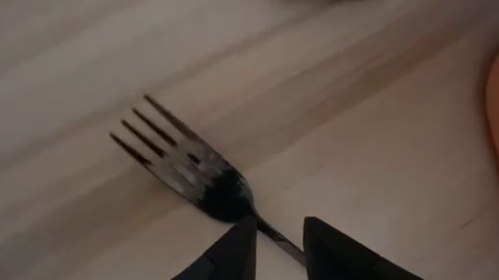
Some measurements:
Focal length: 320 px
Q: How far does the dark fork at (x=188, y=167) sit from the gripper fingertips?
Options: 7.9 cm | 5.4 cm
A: 5.4 cm
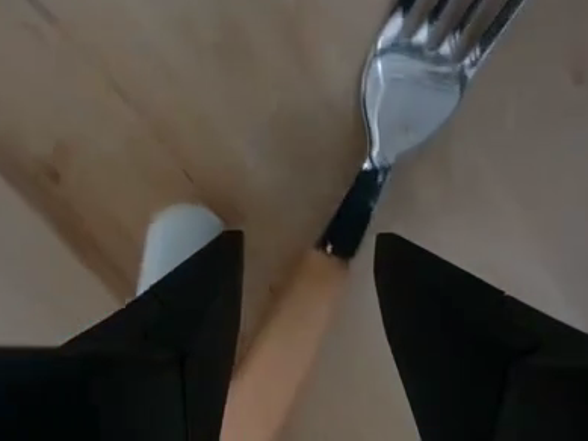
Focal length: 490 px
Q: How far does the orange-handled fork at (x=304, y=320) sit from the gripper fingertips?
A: 2.0 cm
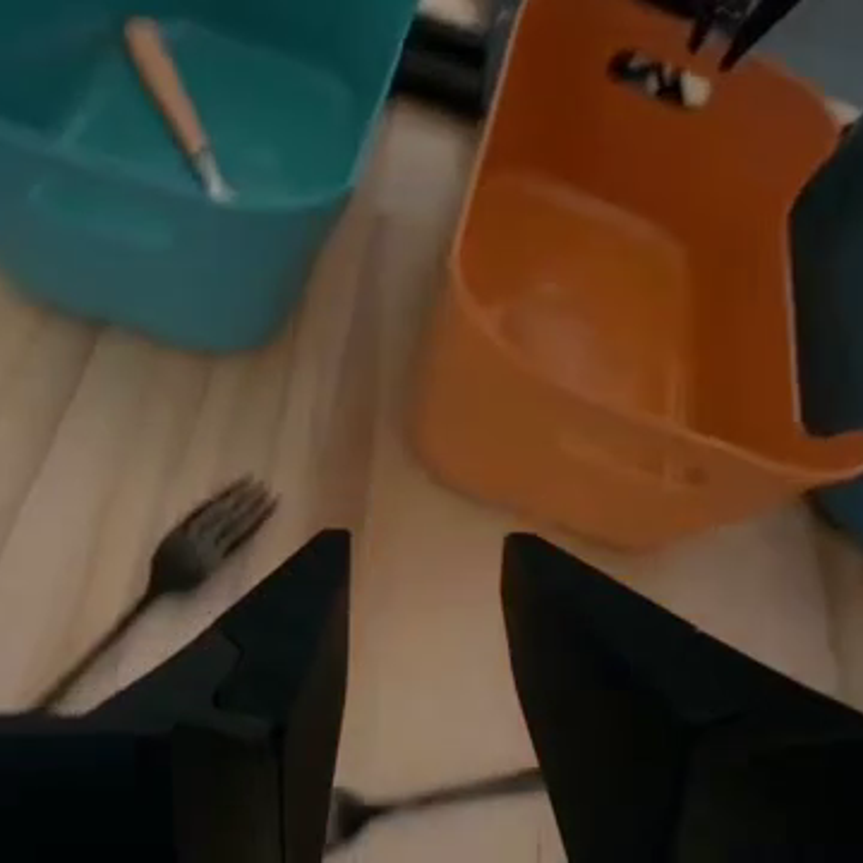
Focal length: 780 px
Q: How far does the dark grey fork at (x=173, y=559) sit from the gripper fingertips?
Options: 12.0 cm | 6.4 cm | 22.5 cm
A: 22.5 cm
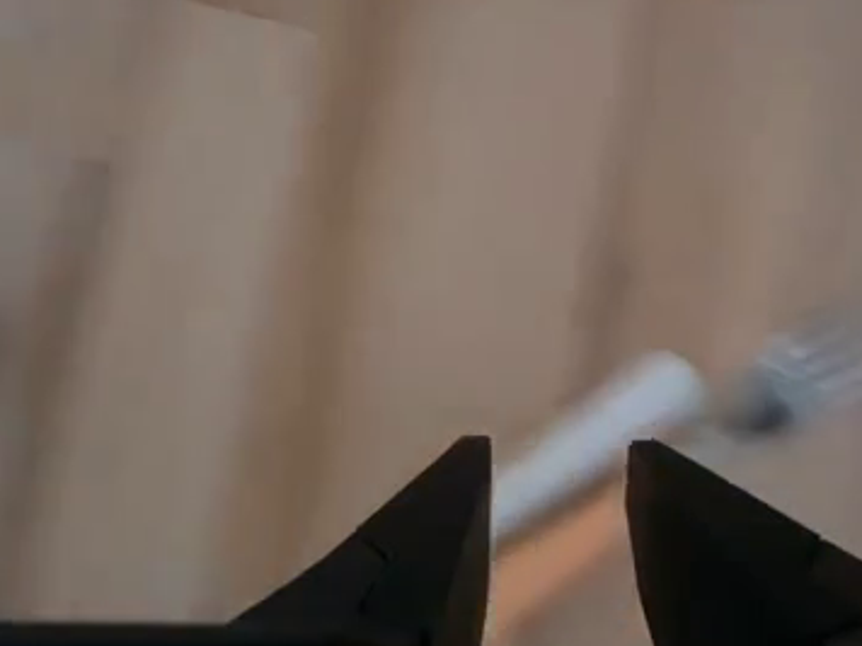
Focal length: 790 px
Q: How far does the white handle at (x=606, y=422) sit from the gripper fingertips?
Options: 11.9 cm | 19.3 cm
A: 11.9 cm
